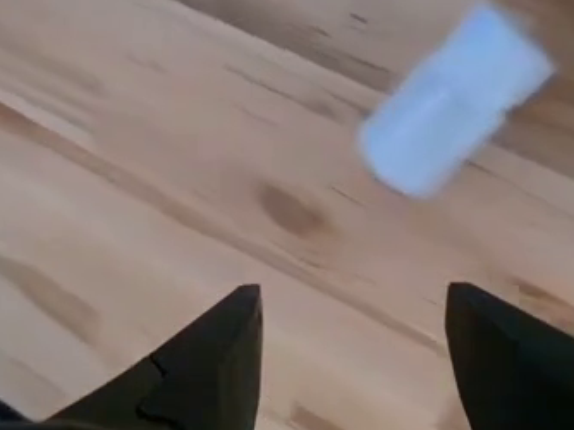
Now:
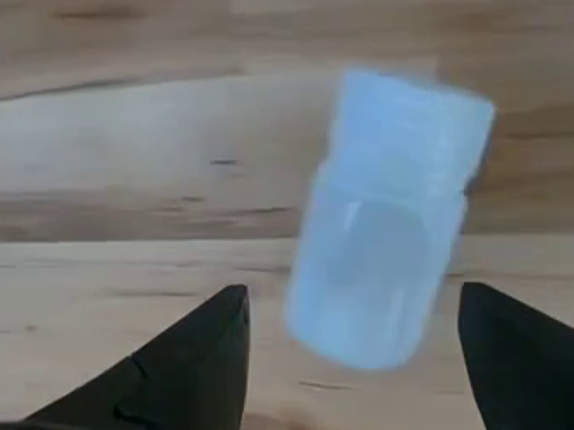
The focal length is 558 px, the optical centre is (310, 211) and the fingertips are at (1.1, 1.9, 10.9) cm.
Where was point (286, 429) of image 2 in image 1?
[305, 214]
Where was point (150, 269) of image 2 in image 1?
[264, 65]
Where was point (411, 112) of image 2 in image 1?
[505, 46]
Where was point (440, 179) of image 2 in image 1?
[500, 99]
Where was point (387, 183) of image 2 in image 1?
[467, 89]
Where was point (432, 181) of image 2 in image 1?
[495, 98]
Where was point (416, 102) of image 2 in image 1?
[511, 42]
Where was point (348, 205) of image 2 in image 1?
[438, 92]
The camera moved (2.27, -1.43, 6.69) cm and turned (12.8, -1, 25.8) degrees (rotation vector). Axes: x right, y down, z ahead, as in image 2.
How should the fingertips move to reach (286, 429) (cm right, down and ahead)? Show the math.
Same point in image 1: (305, 214)
Lens distortion: small
With the camera's turn undone = (305, 214) rotated by (-12.8, 1, -25.8) degrees = (344, 336)
Shift in y = 336 - 429 = -93 px
Pixels from centre = 336 - 211 = 125 px
Depth = (focal length * move down - pixels from centre * move ahead) / shift = (558 * (-1.43) - 125 * 6.69) / (-93) = (-797.94 - 836.25) / (-93) = -1634.19 / (-93) = 17.6 cm
Right of the camera = (x - centre x) * depth / focal length = (286 - 310) * 17.6 / 558 = -0.8 cm
Down from the camera = (y - centre y) * depth / focal length = (429 - 211) * 17.6 / 558 = 6.9 cm
From the fingertips = (right, down, depth) - fingertips = (-0.8, 6.9, 17.6) - (1.1, 1.9, 10.9) = (-1.9, 5.0, 6.7) cm
Is that point where the fingertips would close? no
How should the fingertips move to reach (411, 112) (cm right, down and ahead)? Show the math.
Same point in image 1: (505, 46)
Lens distortion: small
With the camera's turn undone = (505, 46) rotated by (-12.8, 1, -25.8) degrees = (445, 105)
Shift in x = 445 - 411 = 34 px
Pixels from centre = 445 - 310 = 135 px
Depth = (focal length * move right - pixels from centre * move ahead) / shift = (558 * 2.27 - 135 * 6.69) / 34 = (1266.66 - 903.15) / 34 = 363.51 / 34 = 10.7 cm
Right of the camera = (x - centre x) * depth / focal length = (411 - 310) * 10.7 / 558 = 1.9 cm
Down from the camera = (y - centre y) * depth / focal length = (112 - 211) * 10.7 / 558 = -1.9 cm
From the fingertips = (right, down, depth) - fingertips = (1.9, -1.9, 10.7) - (1.1, 1.9, 10.9) = (0.8, -3.8, -0.2) cm
Is that point where the fingertips would close? no
